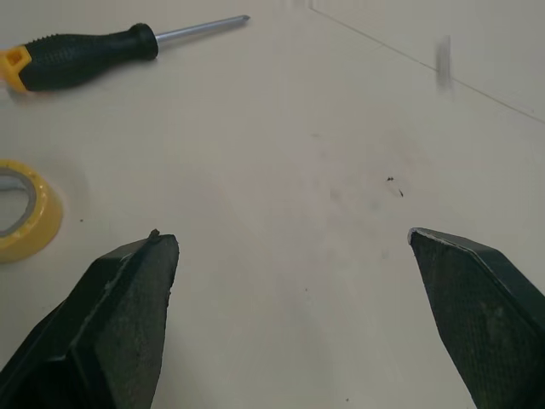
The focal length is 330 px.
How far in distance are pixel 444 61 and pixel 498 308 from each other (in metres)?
0.236

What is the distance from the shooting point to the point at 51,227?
153mm

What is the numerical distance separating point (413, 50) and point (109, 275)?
25.8 cm

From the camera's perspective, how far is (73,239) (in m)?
0.155

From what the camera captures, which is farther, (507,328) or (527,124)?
(527,124)

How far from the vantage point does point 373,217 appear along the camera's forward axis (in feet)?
0.598

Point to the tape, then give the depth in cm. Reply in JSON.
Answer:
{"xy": [29, 210], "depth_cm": 14.7}

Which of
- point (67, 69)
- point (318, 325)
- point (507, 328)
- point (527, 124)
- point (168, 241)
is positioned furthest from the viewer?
point (527, 124)

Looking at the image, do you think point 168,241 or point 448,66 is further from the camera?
point 448,66

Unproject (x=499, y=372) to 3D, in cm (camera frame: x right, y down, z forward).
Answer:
(4.3, 3.1, 6.3)

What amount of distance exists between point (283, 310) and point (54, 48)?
181 millimetres

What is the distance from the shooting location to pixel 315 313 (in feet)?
0.500

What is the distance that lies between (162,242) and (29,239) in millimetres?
97

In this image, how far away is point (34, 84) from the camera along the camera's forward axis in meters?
0.180

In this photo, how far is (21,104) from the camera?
17.7cm

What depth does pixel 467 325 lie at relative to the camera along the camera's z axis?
0.071m

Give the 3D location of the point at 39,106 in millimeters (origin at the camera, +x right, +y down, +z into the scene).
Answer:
(-123, -54, 178)

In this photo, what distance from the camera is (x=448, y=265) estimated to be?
0.260 ft
